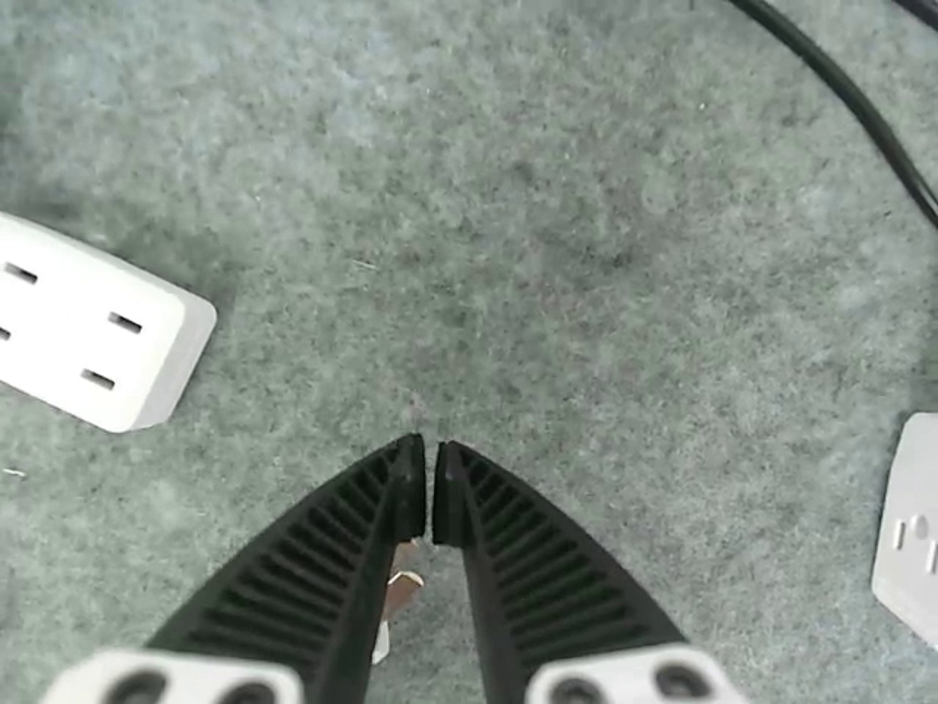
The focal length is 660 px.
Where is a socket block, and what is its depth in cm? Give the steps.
Position in the image: (88, 345)
Edge pixels: (45, 402), (114, 256)
Size in the image = √((114 - 45)² + (402 - 256)²) = 161 px
Real size ≈ 3.1 cm
Depth = focal length · real size / size in the image = 660 · 3.1 / 161 = 12.7 cm
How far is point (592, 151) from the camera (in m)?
0.155
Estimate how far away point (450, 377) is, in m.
0.153
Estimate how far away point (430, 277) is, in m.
0.153
